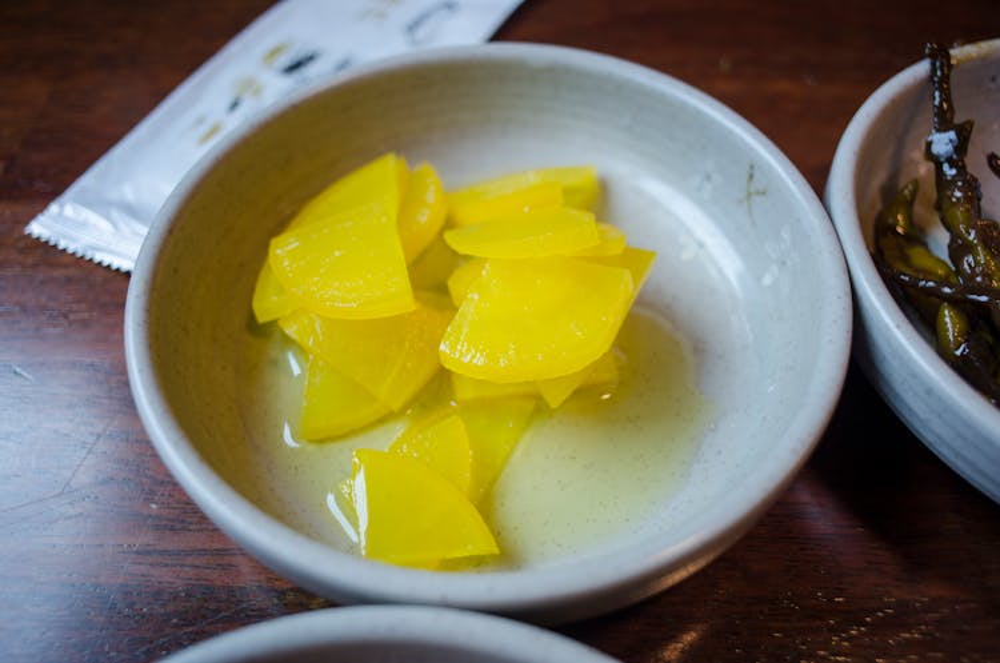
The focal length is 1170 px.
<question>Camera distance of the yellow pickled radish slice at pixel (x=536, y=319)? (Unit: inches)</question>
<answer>7.0in.</answer>
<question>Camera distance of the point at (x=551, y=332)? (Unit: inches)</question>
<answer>7.0in.</answer>
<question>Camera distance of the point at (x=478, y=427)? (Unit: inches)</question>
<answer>7.2in.</answer>
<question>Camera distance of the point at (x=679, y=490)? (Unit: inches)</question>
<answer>7.0in.</answer>
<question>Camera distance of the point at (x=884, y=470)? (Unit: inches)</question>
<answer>7.1in.</answer>
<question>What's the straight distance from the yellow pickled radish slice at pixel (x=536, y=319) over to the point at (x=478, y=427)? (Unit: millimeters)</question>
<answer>20mm.</answer>
